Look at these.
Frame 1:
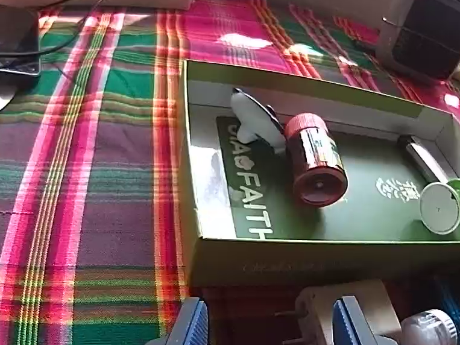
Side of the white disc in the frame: right.
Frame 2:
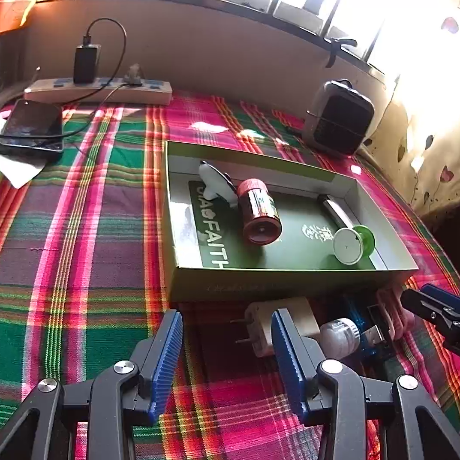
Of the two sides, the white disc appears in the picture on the right.
